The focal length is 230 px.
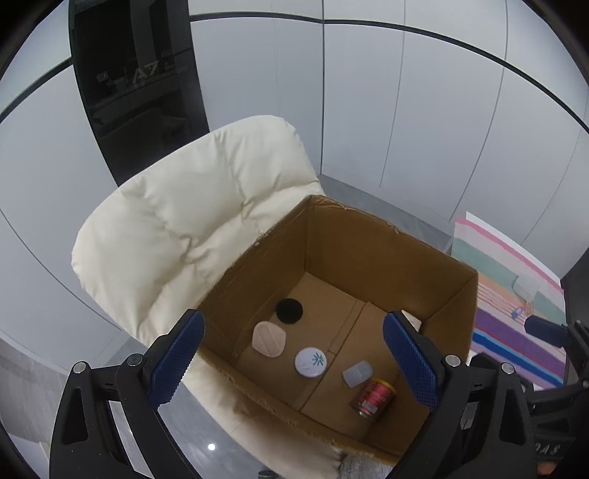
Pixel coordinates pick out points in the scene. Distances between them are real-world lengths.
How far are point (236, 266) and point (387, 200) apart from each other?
48.78 inches

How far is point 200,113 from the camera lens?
623 millimetres

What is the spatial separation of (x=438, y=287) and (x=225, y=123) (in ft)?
2.733

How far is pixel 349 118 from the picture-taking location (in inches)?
42.37

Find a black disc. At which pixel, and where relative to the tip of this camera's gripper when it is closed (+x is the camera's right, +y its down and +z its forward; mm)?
[289,310], offset (-6, 87, 310)

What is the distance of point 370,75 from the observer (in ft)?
2.687

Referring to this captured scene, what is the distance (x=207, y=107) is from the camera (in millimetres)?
628

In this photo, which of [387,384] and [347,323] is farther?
[347,323]

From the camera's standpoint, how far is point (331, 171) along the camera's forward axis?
142.7cm

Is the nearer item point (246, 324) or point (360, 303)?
point (246, 324)

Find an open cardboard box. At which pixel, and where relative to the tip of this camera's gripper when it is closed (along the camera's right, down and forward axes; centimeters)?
[372,243], offset (12.4, -4.4, 20.8)

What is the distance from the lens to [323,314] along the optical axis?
0.441 meters

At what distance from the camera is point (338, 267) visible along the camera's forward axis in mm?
428

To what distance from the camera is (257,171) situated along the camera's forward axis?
0.422m

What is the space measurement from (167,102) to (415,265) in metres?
0.889

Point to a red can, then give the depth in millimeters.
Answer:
(374, 399), 287 millimeters

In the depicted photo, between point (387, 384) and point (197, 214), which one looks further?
point (197, 214)

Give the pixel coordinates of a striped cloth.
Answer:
[515,317]

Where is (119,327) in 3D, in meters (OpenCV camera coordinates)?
(-0.747, 0.332, 0.722)

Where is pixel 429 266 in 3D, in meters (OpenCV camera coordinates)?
(0.207, 0.025, 0.297)

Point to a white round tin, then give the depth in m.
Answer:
(311, 362), 0.363 m

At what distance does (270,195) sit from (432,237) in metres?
1.054

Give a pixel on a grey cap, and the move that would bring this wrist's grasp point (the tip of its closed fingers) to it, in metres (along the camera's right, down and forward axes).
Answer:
(357, 373), offset (0.114, 0.183, 0.215)
